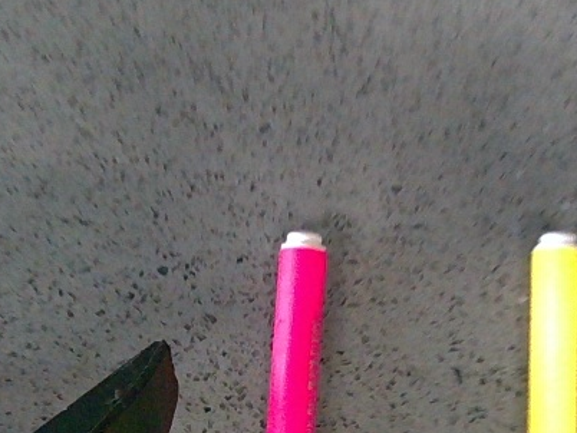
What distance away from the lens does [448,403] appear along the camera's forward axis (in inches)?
7.10

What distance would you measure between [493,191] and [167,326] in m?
0.121

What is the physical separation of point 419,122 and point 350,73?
0.031m

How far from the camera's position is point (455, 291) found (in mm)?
187

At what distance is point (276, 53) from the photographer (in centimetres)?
21.4

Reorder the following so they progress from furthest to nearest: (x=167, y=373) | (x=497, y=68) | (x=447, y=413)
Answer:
(x=497, y=68)
(x=447, y=413)
(x=167, y=373)

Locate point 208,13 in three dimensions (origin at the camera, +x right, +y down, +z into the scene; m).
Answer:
(-0.029, -0.076, 0.220)

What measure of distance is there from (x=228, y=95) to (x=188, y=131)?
1.9cm

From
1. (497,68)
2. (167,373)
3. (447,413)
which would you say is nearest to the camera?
(167,373)

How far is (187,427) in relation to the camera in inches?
7.50

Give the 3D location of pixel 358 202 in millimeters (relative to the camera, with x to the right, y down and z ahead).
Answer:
(24, -5, 198)

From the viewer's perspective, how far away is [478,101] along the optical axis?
0.655 feet

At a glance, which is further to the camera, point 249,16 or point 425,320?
point 249,16

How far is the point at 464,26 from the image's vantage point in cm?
20.6

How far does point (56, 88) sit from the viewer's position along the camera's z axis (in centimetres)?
22.2

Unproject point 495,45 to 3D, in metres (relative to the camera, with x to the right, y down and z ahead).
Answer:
(0.076, -0.063, 0.203)

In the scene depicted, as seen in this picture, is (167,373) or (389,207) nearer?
(167,373)

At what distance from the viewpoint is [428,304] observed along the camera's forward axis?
0.188m

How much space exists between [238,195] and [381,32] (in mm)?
80

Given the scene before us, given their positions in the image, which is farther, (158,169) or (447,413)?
(158,169)

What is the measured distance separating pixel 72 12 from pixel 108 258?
0.318 feet

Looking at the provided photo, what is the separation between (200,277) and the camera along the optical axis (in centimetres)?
20.0

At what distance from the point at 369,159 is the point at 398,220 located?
2.4cm
